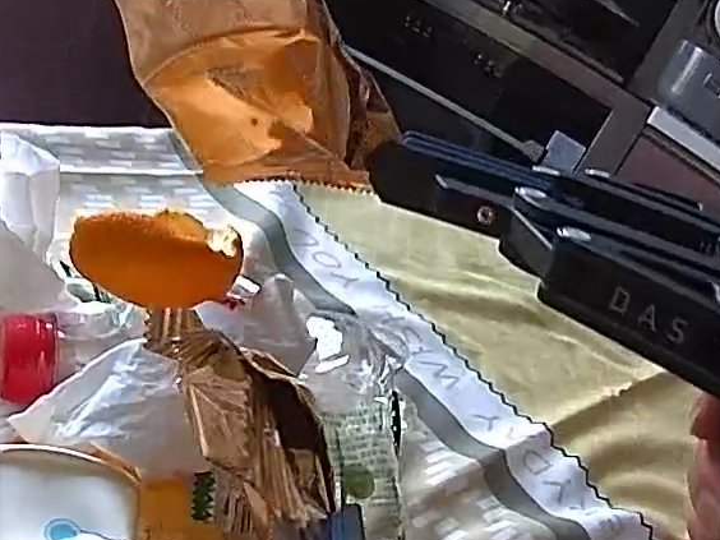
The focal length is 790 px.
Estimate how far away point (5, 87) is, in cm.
96.7
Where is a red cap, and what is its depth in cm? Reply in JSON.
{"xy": [28, 359], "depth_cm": 24.7}
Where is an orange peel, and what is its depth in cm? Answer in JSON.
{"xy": [153, 261], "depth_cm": 24.4}
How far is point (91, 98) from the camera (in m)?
1.236
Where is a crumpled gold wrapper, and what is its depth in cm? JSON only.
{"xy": [245, 433], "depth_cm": 16.4}
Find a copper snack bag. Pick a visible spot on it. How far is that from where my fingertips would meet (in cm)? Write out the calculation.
Where the fingertips would meet: at (313, 536), depth: about 13.1 cm
Copper snack bag: at (236, 69), depth: about 19.6 cm
Forward = object depth - fingertip depth = 19.6 - 13.1 = 6.5 cm
Right of the fingertips: about -2.0 cm
Down from the fingertips: about -10.3 cm
Distance = sqrt(forward^2 + right^2 + down^2) = sqrt(6.5^2 + (-2.0)^2 + (-10.3)^2) = 12.3 cm
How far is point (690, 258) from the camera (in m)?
0.180
